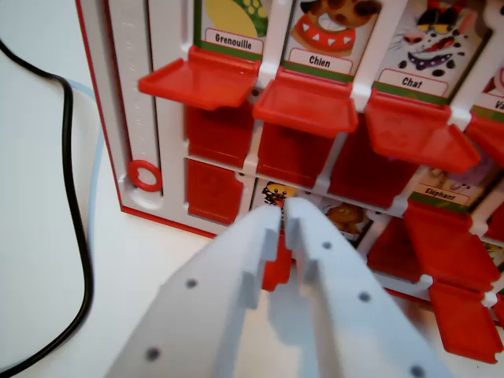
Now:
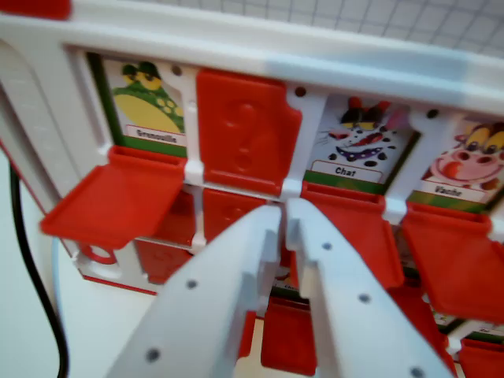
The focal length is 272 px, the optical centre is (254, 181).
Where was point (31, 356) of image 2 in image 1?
[57, 287]
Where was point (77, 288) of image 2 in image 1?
[113, 222]
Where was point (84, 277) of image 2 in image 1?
[122, 209]
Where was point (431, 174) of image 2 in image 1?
[494, 86]
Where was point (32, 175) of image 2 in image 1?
[106, 78]
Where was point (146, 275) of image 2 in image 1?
[187, 204]
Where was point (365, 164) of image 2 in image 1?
[432, 73]
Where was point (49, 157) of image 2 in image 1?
[127, 59]
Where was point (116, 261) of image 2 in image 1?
[160, 188]
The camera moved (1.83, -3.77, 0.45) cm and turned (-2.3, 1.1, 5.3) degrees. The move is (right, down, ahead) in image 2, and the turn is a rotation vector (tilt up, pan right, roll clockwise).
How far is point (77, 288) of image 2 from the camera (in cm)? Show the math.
In image 1: (113, 222)
Lens distortion: small
Corrected for the turn = (113, 222) rotated by (2.3, -1.1, -5.3) degrees = (111, 224)
Shift in y = 224 - 288 = -64 px
Pixels from centre = 224 - 181 = 43 px
Depth = (focal length · move down - pixels from centre · move ahead) / shift = (272 · (-3.77) - 43 · 0.45) / (-64) = (-1025.44 - 19.35) / (-64) = -1044.79 / (-64) = 16.3 cm
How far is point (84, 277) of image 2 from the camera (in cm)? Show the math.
In image 1: (122, 209)
Lens distortion: small
Corrected for the turn = (122, 209) rotated by (2.3, -1.1, -5.3) degrees = (119, 211)
Shift in y = 211 - 277 = -66 px
Pixels from centre = 211 - 181 = 30 px
Depth = (focal length · move down - pixels from centre · move ahead) / shift = (272 · (-3.77) - 30 · 0.45) / (-66) = (-1025.44 - 13.5) / (-66) = -1038.94 / (-66) = 15.7 cm
